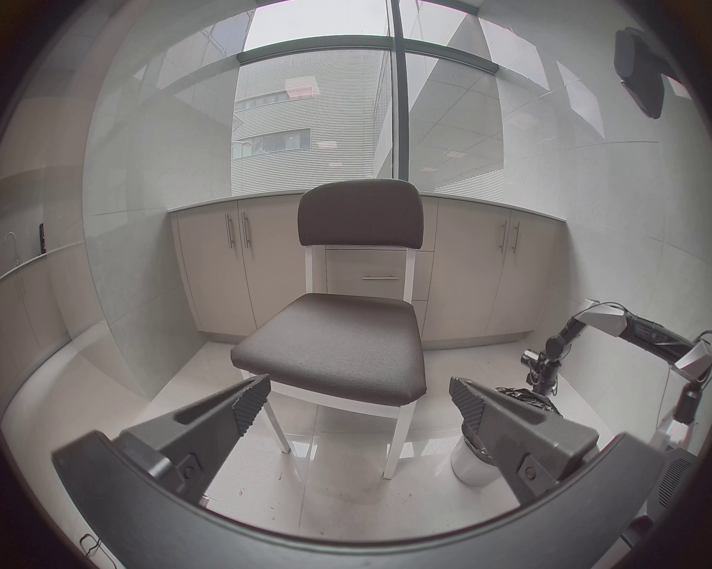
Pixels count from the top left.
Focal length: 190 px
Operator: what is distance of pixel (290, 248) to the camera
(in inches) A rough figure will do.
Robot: I'd say 30 in.
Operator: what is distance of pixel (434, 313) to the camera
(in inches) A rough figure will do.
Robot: 34 in, roughly.
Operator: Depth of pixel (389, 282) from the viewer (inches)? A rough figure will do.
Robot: 32 in.
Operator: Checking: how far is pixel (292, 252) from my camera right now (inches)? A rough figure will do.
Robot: Roughly 30 in.
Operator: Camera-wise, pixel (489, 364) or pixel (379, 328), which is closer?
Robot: Pixel (379, 328) is closer to the camera.
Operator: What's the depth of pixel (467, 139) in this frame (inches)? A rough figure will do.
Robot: That's 40 in.
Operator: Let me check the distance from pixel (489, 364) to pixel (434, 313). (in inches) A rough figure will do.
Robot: 18 in
